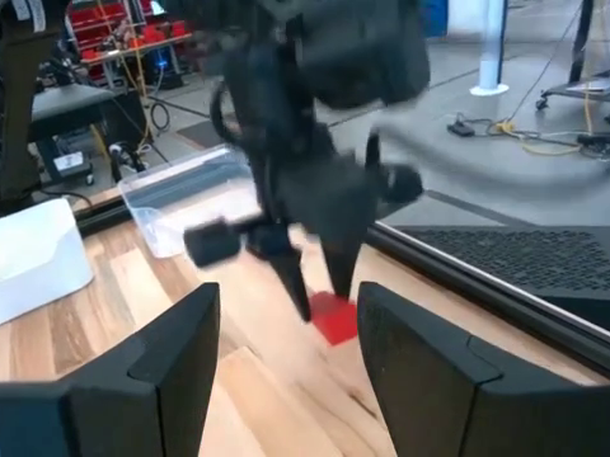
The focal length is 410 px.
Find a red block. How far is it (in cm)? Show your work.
Pixel: (334, 311)
Opposite edges: (332, 293), (332, 344)
Size in pixels = 344 − 293 = 51 px
True size ≈ 4.6 cm
Depth = focal length × true size ÷ size in pixels = 410 × 4.6 ÷ 51 = 37.0 cm
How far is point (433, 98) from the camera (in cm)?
376.1
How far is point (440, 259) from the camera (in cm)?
41.5
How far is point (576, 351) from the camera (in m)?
0.31
